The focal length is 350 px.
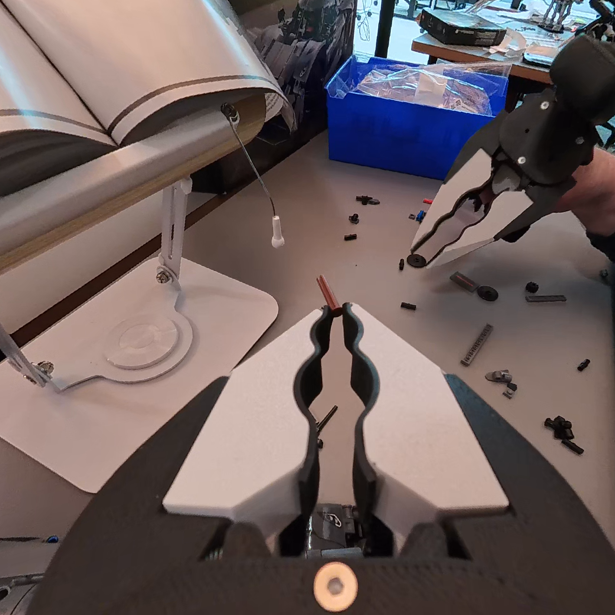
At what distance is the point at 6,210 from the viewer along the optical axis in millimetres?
160

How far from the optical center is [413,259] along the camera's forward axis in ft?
1.42

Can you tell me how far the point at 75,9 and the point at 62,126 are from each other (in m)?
0.07

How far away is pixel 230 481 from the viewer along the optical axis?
6.6cm

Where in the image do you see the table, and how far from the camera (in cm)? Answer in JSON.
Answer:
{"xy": [372, 243], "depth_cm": 45.5}

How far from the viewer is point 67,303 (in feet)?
1.22

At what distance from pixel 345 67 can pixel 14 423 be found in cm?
65.6

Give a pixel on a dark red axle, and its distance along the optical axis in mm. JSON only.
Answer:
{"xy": [324, 289], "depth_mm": 160}

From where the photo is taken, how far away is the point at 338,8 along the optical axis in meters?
0.59

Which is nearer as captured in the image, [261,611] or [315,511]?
[261,611]

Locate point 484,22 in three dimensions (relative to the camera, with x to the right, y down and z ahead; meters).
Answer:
(0.760, -1.175, 1.550)

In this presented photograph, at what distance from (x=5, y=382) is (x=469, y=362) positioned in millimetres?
398

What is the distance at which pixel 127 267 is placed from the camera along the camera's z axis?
41.2 cm

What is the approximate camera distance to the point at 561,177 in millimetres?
280

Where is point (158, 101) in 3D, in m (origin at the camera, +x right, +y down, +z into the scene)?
(-0.073, -0.100, 0.196)

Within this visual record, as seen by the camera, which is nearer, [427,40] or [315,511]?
[315,511]

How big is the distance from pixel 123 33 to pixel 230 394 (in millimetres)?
202

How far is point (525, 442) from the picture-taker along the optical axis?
0.07 m
